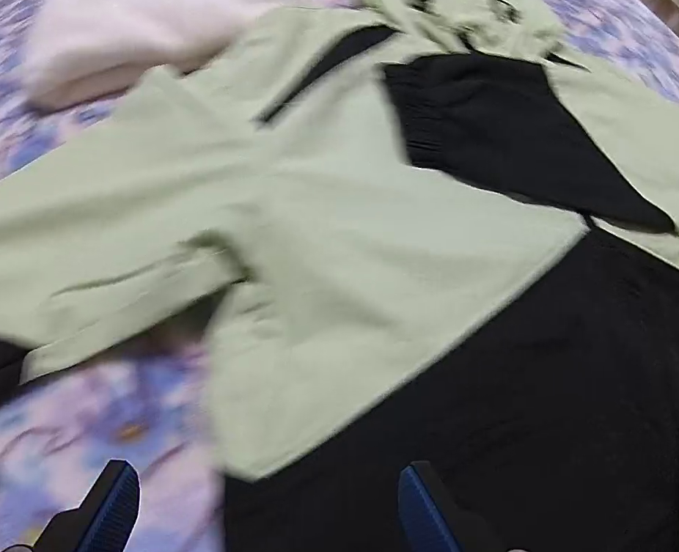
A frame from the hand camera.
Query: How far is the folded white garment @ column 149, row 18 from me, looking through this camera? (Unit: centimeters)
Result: 35.3
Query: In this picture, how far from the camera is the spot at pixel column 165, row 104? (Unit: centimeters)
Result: 31.5
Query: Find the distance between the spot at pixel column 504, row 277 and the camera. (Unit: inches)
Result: 10.6
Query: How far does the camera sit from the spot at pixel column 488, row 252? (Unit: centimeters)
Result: 27.8
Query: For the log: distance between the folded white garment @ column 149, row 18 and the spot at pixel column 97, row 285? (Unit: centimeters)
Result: 27.8
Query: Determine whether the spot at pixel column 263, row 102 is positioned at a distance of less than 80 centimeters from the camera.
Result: yes
